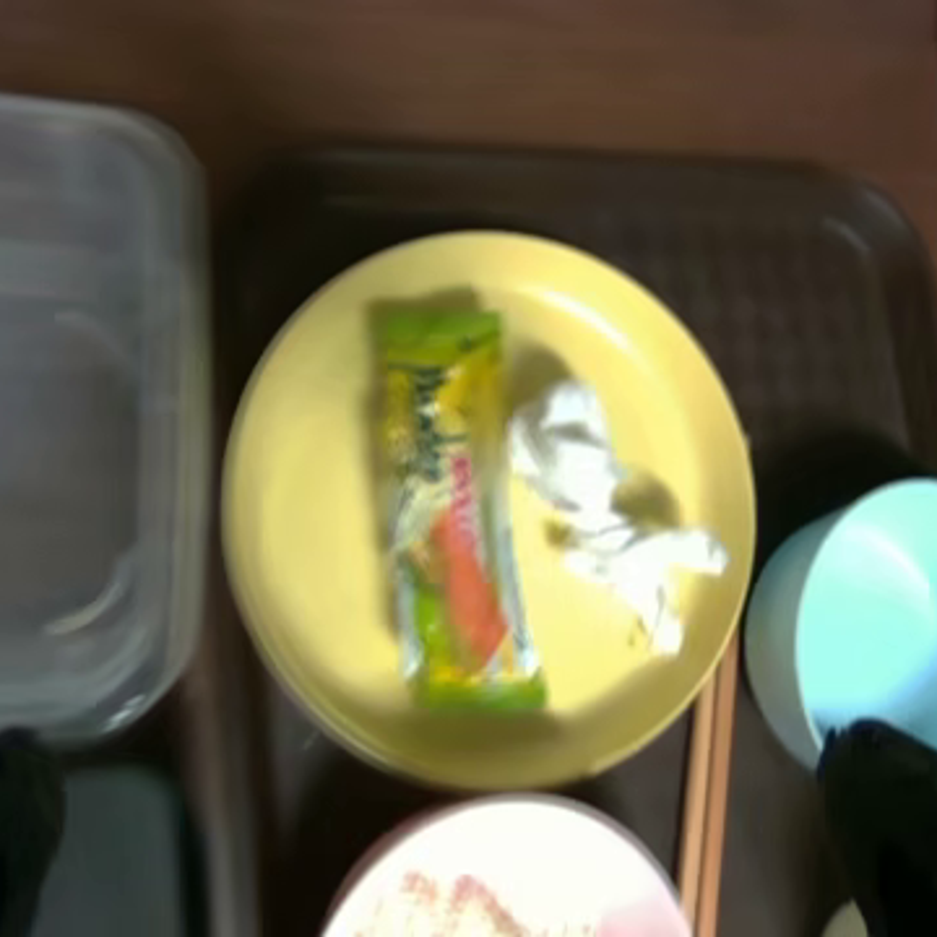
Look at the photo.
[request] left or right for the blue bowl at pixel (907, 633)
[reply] Relative to my fingers, the blue bowl at pixel (907, 633) is on my right.
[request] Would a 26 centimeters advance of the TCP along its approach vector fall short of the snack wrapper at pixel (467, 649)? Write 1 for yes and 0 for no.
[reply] 0
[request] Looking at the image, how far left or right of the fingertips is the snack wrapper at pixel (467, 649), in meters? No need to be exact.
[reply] To line the gripper up with the snack wrapper at pixel (467, 649), it needs to move 0.01 meters to the right.
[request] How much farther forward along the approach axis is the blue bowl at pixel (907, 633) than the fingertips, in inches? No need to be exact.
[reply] Only counting the approach direction, the blue bowl at pixel (907, 633) is forward of the fingertip plane by 8 inches.
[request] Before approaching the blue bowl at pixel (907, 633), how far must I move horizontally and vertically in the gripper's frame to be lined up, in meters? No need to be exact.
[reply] In gripper coordinates, pointing the fingers straight at the blue bowl at pixel (907, 633) calls for a shift of 0.19 meters to the right and 0.13 meters down.
